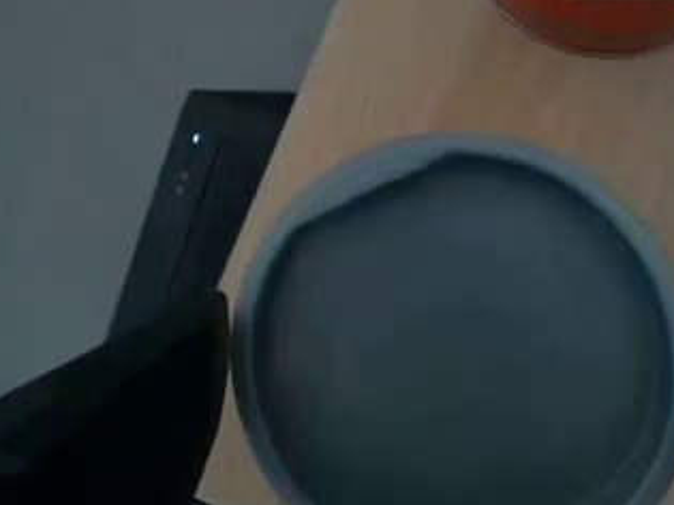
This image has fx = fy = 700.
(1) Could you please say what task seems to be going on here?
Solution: A dark gripper seems to be positioned by the rim of a round dish, perhaps to grasp it or to place something in it.
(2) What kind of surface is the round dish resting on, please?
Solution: A light wooden surface
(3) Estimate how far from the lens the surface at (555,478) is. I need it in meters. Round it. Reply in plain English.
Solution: Approximately 0.10 m.
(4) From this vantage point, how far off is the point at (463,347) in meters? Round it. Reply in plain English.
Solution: 0.10 m.
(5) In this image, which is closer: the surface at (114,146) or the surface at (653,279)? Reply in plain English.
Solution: It looks like the surface at (653,279) is nearer.
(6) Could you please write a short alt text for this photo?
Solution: A dim view from above of a round grey-blue dish on a light wooden surface, with part of a red object at the top edge.
